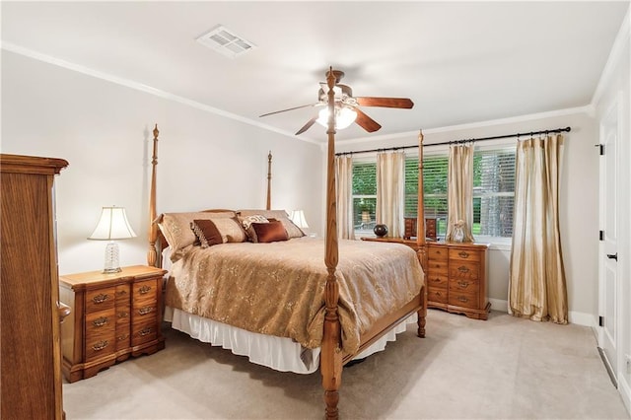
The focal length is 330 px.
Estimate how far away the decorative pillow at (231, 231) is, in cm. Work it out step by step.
Edges: (212, 219), (245, 240)
Real size ≈ 42.0 cm
Size in pixels = sqrt((245 - 212)^2 + (240 - 219)^2) = 39 px
Distance = focal length * real size / size in pixels = 330 * 42.0 / 39 = 355.4 cm
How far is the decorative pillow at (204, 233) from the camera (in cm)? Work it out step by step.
Edges: (199, 219), (213, 245)
Real size ≈ 29.4 cm
Size in pixels = sqrt((213 - 199)^2 + (245 - 219)^2) = 30 px
Distance = focal length * real size / size in pixels = 330 * 29.4 / 30 = 323.4 cm
